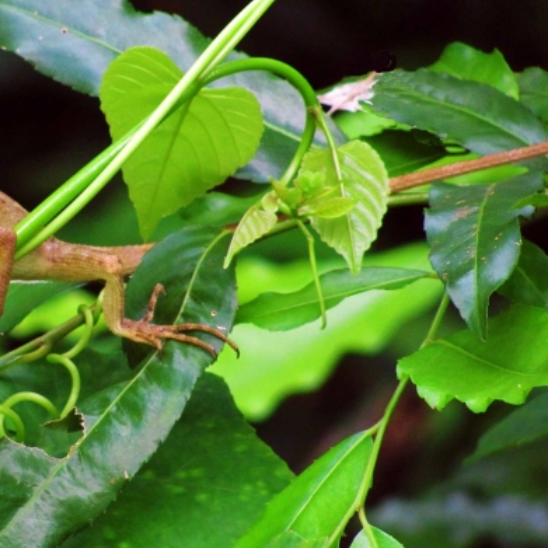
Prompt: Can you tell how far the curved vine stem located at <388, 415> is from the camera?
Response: The depth is 325 millimeters.

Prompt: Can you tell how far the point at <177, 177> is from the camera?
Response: The depth is 355 millimeters.

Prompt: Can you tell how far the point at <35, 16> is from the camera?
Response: The depth is 393 millimeters.

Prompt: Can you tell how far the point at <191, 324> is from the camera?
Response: The depth is 331 millimeters.

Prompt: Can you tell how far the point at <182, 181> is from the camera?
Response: The depth is 356 millimeters.

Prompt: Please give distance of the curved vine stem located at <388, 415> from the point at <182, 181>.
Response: Close to 80 millimeters.

